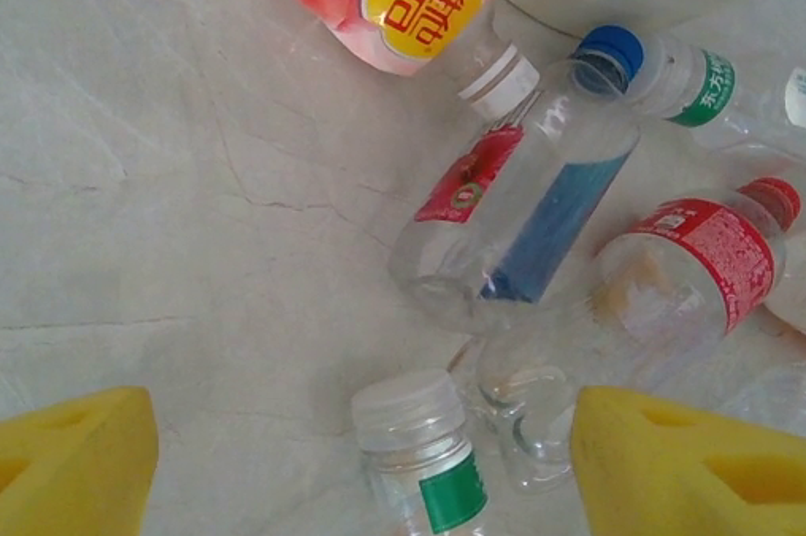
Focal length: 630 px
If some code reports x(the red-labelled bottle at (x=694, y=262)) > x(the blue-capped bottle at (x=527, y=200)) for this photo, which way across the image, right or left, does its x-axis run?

Right.

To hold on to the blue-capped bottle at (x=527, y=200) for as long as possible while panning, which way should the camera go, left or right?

Right.

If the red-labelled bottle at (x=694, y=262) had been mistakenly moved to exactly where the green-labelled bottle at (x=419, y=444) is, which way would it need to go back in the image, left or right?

Right.

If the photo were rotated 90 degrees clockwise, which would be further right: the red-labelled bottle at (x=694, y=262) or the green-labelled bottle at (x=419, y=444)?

The red-labelled bottle.

